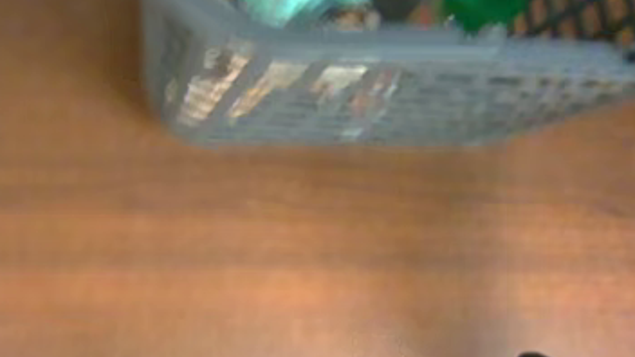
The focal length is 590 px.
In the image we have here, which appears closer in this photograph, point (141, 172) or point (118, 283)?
point (118, 283)

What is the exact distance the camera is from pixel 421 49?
0.283 m

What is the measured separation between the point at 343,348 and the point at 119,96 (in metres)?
0.300

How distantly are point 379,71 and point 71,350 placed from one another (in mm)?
314

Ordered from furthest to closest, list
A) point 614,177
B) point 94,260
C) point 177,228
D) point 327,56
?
point 614,177 → point 177,228 → point 94,260 → point 327,56

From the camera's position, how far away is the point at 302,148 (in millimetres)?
564

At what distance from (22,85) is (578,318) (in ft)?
1.905

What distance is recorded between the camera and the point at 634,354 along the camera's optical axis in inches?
25.63

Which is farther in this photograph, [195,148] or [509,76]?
[195,148]

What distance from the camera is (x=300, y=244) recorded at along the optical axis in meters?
0.536

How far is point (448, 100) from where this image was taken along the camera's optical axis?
41.7 centimetres

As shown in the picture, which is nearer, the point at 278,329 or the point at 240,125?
the point at 240,125

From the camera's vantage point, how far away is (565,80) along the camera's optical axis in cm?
39.8

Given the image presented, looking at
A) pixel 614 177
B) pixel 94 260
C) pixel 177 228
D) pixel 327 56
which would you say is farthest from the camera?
pixel 614 177

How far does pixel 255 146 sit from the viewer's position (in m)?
0.544

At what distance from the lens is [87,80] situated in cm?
49.7

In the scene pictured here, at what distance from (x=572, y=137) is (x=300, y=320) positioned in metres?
0.385

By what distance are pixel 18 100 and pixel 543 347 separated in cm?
54.4

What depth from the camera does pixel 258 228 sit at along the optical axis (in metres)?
0.525

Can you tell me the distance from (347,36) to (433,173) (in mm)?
364

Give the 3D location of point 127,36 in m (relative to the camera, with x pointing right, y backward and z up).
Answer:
(-0.177, -0.524, 0.132)

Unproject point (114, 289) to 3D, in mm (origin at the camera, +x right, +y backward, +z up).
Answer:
(-166, -460, -91)

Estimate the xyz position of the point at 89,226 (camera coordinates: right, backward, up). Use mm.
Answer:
(-190, -465, -40)
